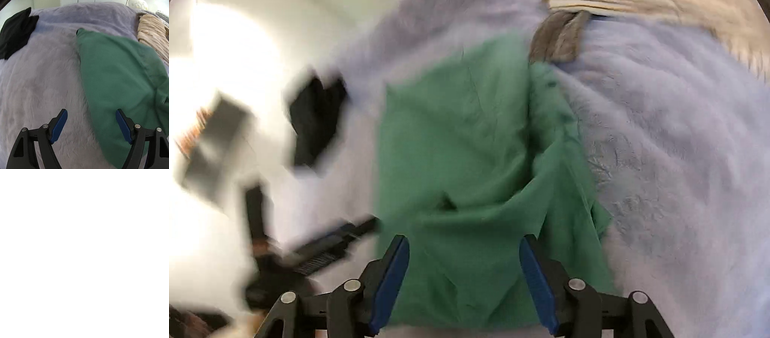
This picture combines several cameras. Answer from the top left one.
Find out if the spot at (60, 145) is farther than 26 cm from the camera
Return a boolean.
Answer:
false
How far are the spot at (59, 98) and the lavender bedspread near (38, 84) from each other (centimetres)?
Answer:
7.1 cm
From the camera, how far is the lavender bedspread near (38, 84) (centimetres)?
Answer:
19.5 cm
Relative to the camera, is the spot at (27, 72) nearer than the spot at (129, 140)? Return a boolean.
Answer:
false
ok so the spot at (42, 51) and the spot at (82, 97), which one is further away from the camera in this shot
Answer:
the spot at (42, 51)
What's the depth of the spot at (71, 80) in this frame (centimetres)?
Answer:
21.6 cm
